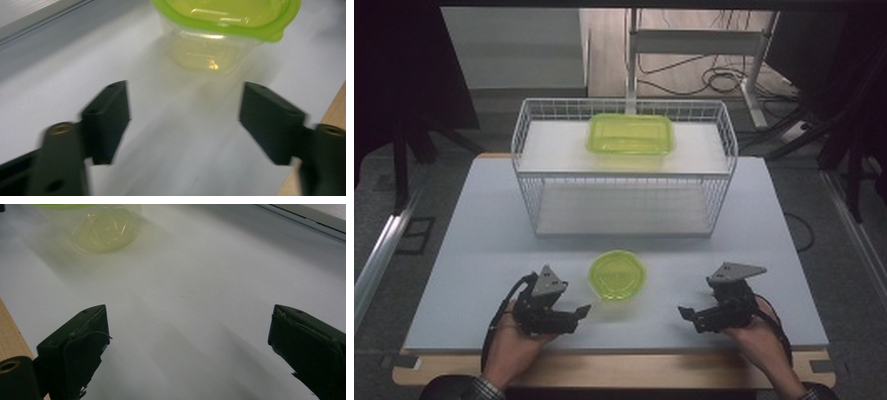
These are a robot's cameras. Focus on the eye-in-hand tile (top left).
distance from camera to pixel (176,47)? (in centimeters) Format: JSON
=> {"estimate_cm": 17.5}
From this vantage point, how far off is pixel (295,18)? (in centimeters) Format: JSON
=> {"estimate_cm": 20.5}
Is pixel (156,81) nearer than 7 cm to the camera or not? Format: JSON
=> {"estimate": false}
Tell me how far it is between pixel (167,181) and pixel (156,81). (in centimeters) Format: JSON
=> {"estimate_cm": 8.1}
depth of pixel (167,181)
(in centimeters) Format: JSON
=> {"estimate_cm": 11.9}
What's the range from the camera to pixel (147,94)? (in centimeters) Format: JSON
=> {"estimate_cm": 14.9}
